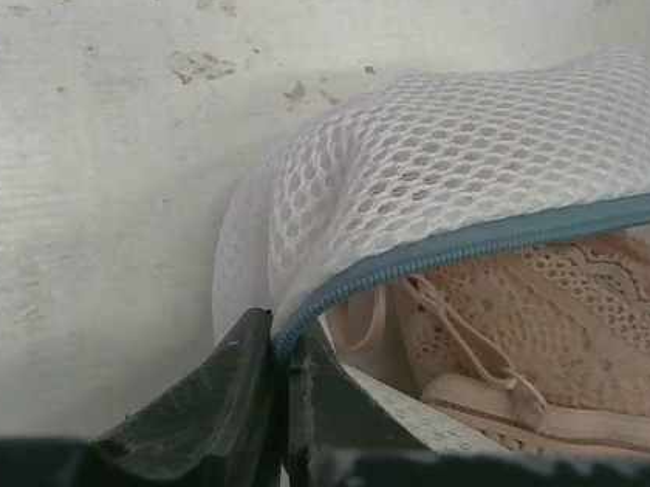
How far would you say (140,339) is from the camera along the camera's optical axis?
0.199 meters

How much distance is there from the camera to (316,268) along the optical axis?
121mm

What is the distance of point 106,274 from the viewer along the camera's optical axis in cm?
19.7

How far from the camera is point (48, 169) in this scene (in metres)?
0.192

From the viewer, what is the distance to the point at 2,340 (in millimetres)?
182

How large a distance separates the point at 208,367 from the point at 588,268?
0.094m

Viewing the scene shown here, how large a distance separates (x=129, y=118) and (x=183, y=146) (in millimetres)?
19

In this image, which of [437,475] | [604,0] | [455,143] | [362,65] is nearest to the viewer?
[437,475]

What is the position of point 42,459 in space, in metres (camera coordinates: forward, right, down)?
(0.034, -0.014, 0.011)

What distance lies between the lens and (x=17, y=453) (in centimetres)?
3.3

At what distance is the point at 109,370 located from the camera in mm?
194

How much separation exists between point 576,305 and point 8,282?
0.489 feet

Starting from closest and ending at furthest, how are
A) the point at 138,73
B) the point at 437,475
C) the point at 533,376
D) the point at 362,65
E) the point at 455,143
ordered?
1. the point at 437,475
2. the point at 455,143
3. the point at 533,376
4. the point at 138,73
5. the point at 362,65

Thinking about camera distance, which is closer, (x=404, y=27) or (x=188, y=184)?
(x=188, y=184)

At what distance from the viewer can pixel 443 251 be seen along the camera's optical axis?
117mm

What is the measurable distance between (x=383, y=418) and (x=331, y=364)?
0.022 meters

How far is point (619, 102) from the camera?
0.475 ft

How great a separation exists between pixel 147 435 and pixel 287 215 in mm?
65

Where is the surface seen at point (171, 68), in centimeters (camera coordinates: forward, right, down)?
(21.2, -4.9, -5.5)

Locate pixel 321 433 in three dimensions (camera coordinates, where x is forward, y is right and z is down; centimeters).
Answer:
(8.1, -0.1, 2.3)

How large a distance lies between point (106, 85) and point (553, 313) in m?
0.143

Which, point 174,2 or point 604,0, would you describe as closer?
point 174,2

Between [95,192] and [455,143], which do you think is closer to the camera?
[455,143]
